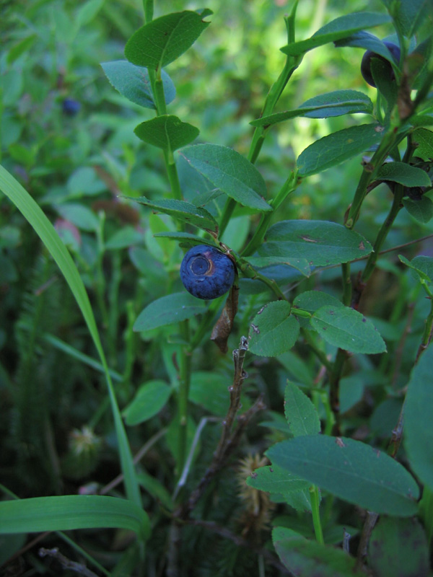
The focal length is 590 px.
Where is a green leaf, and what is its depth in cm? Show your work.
Location: (350, 472)
Endpoints: (273, 445), (416, 498)
Apparent size = √((416 − 273)² + (498 − 445)²) = 153 px
True size ≈ 2.0 cm
Depth = focal length × true size ÷ apparent size = 590 × 2.0 ÷ 153 = 7.7 cm
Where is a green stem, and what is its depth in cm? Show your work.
Location: (267, 110)
Endpoints: (219, 236), (297, 0)
Apparent size = √((297 − 219)² + (236 − 0)²) = 249 px
True size ≈ 3.7 cm
Depth = focal length × true size ÷ apparent size = 590 × 3.7 ÷ 249 = 8.8 cm
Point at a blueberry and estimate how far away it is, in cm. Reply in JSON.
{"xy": [206, 272], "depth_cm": 8.5}
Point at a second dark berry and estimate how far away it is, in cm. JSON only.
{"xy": [373, 55], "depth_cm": 8.5}
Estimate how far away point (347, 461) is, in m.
0.08
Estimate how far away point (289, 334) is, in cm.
8.9
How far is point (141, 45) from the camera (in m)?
0.09
